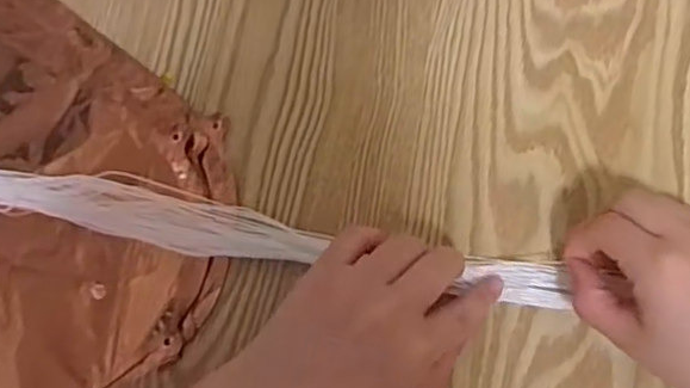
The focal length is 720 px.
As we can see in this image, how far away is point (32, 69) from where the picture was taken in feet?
1.419

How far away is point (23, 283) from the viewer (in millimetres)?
409

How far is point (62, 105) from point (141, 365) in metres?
0.153

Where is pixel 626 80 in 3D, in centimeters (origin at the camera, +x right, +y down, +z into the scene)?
(16.3, -6.6, 39.8)

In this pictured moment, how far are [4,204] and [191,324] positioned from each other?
122 millimetres

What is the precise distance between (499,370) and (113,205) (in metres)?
0.224

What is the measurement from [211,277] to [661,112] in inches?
10.52

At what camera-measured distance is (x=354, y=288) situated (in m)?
0.332

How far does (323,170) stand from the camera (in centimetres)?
40.8

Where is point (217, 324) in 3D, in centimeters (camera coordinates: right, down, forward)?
(-6.5, 6.9, 39.4)

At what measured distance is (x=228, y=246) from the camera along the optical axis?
0.400 meters

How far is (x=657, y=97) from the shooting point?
39.4 centimetres

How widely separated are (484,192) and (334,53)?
0.394ft

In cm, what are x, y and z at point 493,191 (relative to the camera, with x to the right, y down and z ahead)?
(8.4, -0.1, 39.2)

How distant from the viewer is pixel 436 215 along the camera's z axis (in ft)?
1.293

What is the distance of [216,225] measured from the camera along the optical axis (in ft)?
1.322

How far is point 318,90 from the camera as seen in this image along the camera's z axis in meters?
0.419

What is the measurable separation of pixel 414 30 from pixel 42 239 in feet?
0.768
